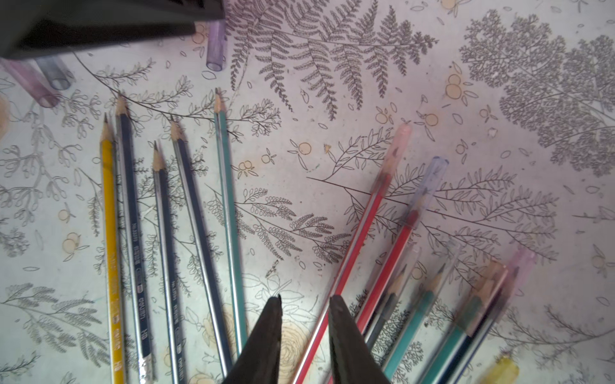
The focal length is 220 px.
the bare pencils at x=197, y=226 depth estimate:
14 centimetres
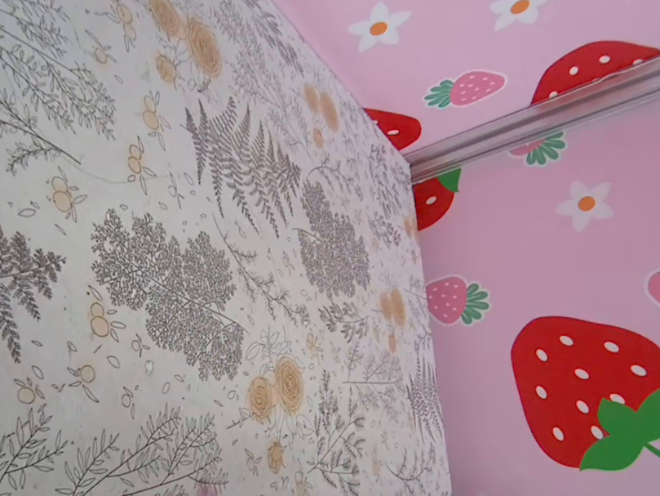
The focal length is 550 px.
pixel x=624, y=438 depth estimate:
66 centimetres
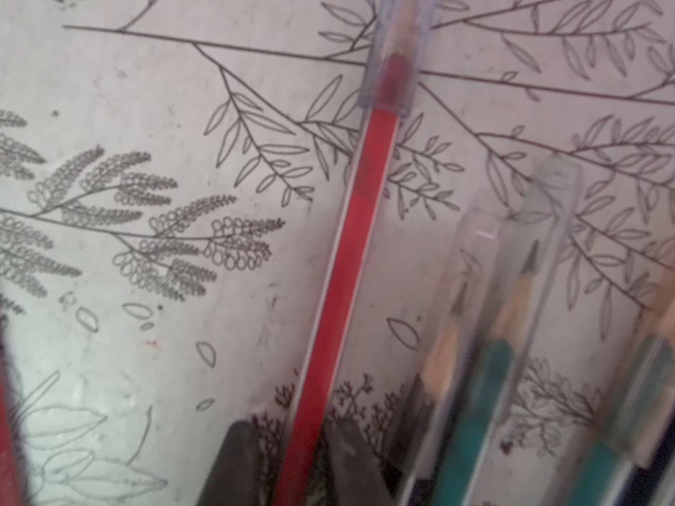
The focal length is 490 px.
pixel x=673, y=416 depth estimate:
11 centimetres
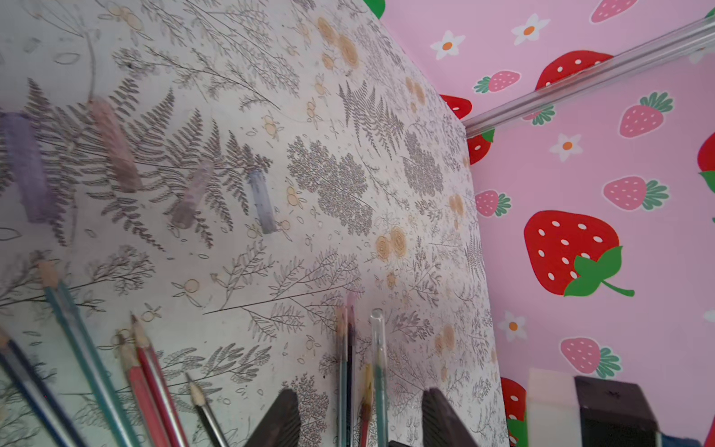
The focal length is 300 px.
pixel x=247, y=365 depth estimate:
20 centimetres
